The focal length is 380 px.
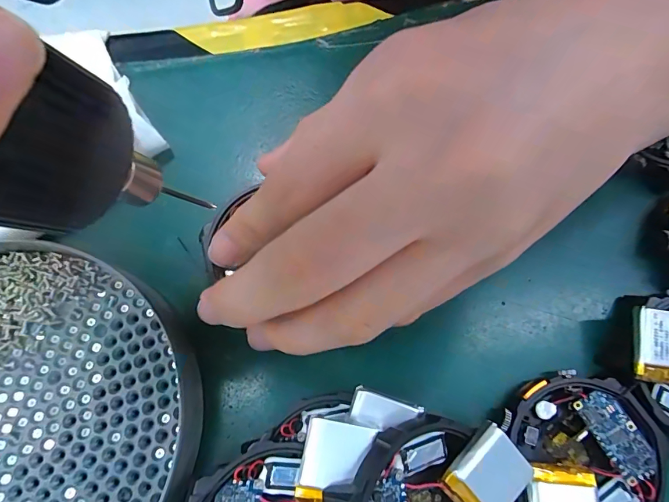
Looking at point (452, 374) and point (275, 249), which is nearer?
point (275, 249)

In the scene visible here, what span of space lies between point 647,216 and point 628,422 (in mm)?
79

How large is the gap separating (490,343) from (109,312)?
15.2cm

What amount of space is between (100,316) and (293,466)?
0.081 metres

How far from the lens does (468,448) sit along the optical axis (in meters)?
0.102

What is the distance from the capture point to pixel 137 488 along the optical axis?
0.115 metres

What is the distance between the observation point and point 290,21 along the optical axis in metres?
0.178

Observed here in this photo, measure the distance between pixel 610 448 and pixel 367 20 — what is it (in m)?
0.191

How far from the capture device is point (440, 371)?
7.19 inches

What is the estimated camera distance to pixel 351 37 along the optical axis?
0.174 metres

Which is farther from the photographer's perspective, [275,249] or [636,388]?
[636,388]

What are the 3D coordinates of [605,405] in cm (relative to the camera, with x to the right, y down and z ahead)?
(8.7, 5.0, 11.4)

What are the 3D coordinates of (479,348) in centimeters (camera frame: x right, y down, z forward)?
(6.7, 4.5, 17.0)

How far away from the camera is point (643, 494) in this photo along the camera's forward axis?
0.106 meters

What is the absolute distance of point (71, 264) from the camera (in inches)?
5.35

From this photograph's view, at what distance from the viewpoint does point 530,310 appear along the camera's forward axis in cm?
16.2

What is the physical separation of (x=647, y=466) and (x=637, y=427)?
12 mm

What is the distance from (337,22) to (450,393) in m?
0.173

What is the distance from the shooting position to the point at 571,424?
0.382 feet

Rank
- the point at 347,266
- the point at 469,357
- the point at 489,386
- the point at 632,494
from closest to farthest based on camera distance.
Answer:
the point at 347,266 < the point at 632,494 < the point at 489,386 < the point at 469,357

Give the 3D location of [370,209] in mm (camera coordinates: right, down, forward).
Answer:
(8, -8, 81)

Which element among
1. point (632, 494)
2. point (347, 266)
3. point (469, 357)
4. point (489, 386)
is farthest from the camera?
point (469, 357)

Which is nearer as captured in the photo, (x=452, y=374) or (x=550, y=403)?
(x=550, y=403)
